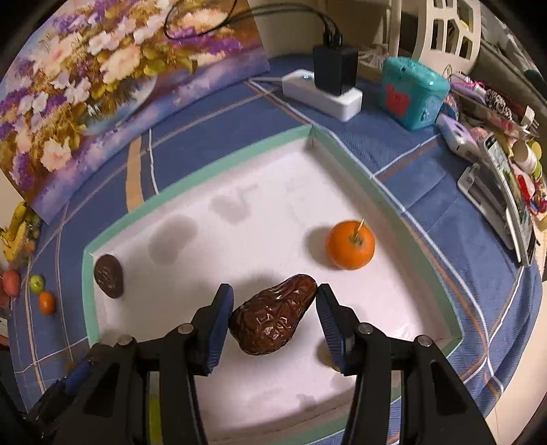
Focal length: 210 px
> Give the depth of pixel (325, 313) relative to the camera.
It's 9.8 cm away.
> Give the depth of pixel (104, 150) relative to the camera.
It's 26.6 cm away.
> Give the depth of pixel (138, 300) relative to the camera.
It's 16.4 cm away.
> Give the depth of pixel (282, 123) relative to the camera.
It's 23.3 cm away.
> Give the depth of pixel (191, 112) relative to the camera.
It's 28.3 cm away.
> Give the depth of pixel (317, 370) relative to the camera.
It's 12.4 cm away.
